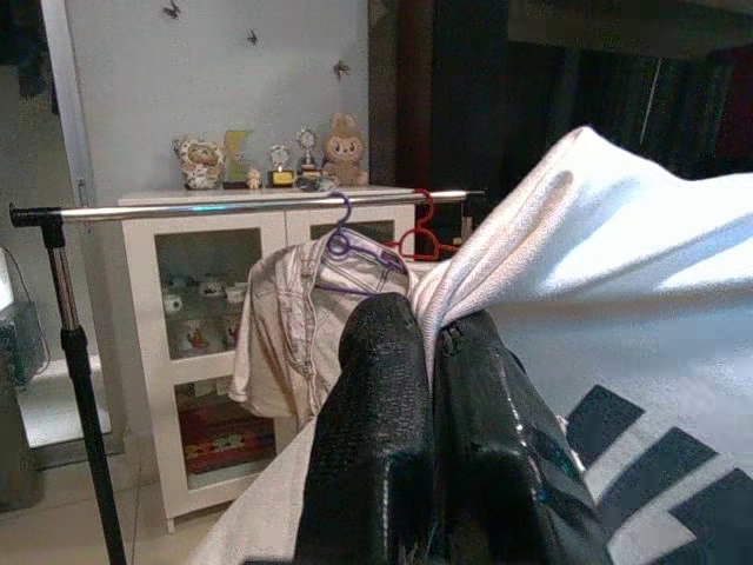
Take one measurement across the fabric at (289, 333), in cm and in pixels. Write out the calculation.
Real size: about 35.8 cm
Opposite edges: (238, 401), (352, 250)
Size in pixels = sqrt((352 - 238)^2 + (401 - 250)^2) = 189 px
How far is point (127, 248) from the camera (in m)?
0.974
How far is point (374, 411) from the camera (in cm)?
6.2
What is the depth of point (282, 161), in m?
1.457
